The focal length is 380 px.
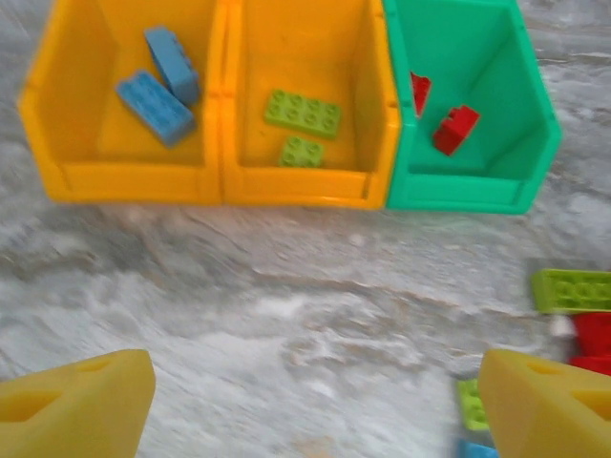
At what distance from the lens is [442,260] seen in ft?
1.011

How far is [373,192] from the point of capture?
278 mm

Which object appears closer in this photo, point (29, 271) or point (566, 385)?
point (566, 385)

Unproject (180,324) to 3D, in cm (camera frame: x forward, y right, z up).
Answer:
(26.7, -9.3, -6.8)

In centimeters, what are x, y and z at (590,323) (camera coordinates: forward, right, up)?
(28.0, 21.2, -7.1)

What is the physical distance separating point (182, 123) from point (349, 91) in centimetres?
15.7

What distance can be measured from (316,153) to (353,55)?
0.367 feet

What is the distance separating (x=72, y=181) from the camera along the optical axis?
0.257 meters

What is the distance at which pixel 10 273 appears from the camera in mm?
267

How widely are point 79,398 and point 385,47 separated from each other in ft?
0.951

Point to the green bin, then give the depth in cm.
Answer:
(458, 191), 28.6 cm

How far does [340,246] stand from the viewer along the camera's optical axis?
30.2 cm

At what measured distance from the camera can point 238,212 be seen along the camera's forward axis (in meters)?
0.303

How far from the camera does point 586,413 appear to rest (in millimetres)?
61

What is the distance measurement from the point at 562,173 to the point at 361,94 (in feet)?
0.692

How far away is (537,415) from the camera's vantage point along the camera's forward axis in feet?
0.229

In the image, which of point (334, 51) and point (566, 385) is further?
point (334, 51)

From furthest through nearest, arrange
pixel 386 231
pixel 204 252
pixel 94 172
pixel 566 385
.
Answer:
pixel 386 231 > pixel 204 252 > pixel 94 172 > pixel 566 385
